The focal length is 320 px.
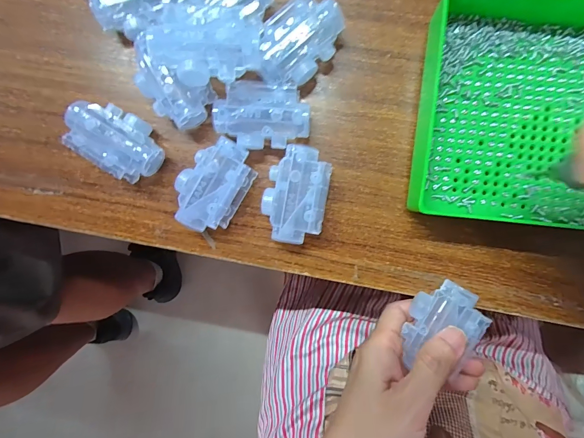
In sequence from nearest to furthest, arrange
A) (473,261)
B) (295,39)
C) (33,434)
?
1. (295,39)
2. (473,261)
3. (33,434)

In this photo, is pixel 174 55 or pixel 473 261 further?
pixel 473 261

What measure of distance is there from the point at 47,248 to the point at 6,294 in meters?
0.08

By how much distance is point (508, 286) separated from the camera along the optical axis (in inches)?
9.59

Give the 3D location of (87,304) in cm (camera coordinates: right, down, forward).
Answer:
(-36.5, 15.2, 56.6)

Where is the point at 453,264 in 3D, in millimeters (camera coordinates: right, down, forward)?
(125, 35, 246)

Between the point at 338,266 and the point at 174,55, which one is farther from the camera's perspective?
the point at 338,266

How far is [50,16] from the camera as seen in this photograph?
0.836ft

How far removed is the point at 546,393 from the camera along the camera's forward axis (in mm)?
351

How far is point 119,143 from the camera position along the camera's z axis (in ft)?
0.75

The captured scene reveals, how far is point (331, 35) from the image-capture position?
0.23 m

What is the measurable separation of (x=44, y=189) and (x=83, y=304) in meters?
0.38

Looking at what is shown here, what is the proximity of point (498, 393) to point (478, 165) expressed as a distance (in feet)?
0.79

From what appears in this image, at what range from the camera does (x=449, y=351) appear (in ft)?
0.68

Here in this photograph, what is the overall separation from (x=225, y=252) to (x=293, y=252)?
0.180 feet

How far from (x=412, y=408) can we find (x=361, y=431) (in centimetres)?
3.4

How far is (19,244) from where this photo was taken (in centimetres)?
41.1

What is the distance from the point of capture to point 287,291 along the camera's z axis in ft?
1.46

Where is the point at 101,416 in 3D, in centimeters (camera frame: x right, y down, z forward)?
(-69.0, 71.4, 115.0)

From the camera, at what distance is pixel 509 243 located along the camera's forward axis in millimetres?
249

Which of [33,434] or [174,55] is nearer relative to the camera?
[174,55]

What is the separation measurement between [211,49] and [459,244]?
0.23 meters

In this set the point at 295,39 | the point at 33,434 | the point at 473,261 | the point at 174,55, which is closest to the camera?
the point at 174,55
